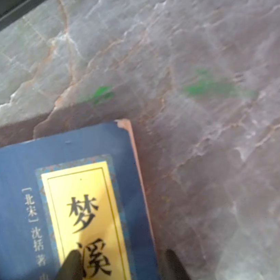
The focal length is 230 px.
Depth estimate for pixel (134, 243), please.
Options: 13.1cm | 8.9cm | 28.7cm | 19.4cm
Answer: 8.9cm
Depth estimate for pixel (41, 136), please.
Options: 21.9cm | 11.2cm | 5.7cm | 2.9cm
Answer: 11.2cm
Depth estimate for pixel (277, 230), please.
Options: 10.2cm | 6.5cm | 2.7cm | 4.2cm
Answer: 10.2cm
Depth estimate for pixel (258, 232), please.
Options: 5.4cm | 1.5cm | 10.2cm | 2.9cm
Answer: 10.2cm
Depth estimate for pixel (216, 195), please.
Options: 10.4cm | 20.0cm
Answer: 10.4cm
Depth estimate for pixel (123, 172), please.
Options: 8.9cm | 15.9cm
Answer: 8.9cm
